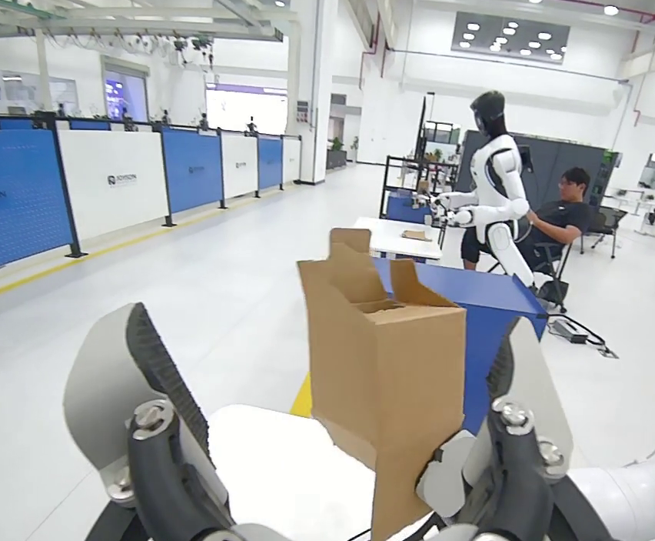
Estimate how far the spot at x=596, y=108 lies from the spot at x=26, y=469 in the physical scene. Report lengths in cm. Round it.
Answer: 871cm.
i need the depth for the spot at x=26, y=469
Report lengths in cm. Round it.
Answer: 128cm.
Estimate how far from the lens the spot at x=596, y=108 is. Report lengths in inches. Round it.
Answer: 255in.
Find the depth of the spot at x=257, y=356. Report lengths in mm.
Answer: 2110mm.
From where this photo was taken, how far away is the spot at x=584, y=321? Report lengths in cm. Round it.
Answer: 288cm.
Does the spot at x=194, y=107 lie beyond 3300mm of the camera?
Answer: Yes.
